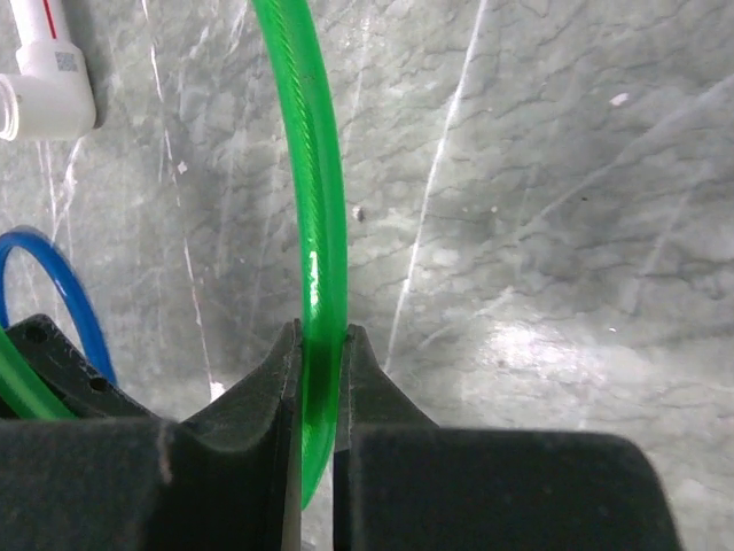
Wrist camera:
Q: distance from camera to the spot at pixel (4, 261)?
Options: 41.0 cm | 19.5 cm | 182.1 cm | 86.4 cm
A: 41.0 cm
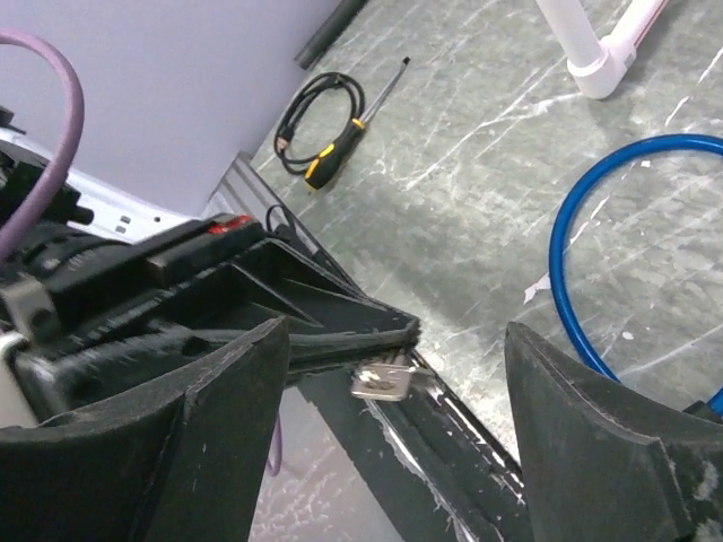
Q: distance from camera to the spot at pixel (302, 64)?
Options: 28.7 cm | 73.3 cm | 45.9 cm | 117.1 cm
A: 73.3 cm
